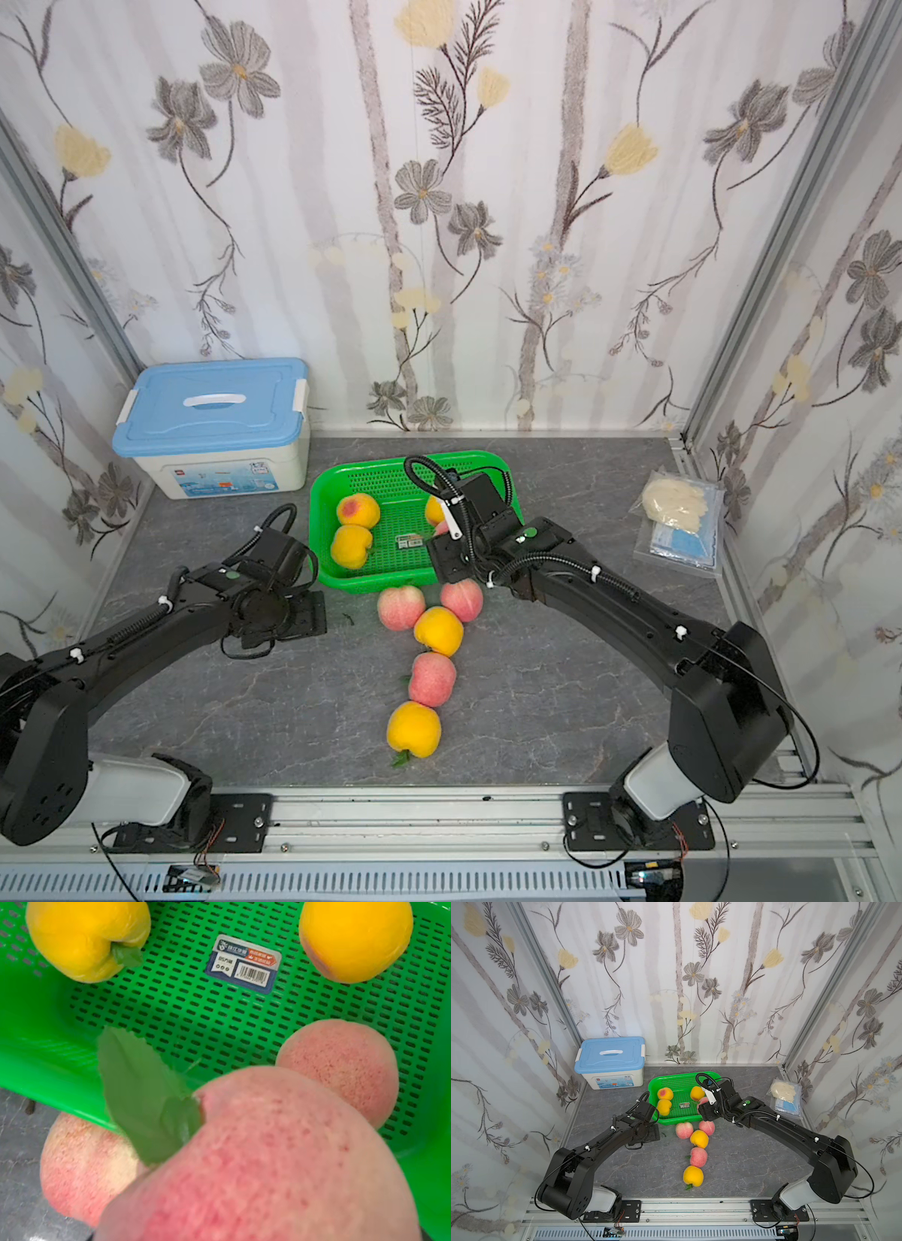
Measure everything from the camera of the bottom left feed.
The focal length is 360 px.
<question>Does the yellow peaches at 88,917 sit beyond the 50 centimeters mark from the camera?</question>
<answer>no</answer>
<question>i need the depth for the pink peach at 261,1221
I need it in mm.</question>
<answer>61 millimeters</answer>
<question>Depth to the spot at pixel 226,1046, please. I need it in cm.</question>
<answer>28.2 centimeters</answer>
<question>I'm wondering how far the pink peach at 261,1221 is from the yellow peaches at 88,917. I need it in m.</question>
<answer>0.224 meters</answer>
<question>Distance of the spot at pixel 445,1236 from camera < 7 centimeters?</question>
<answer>no</answer>
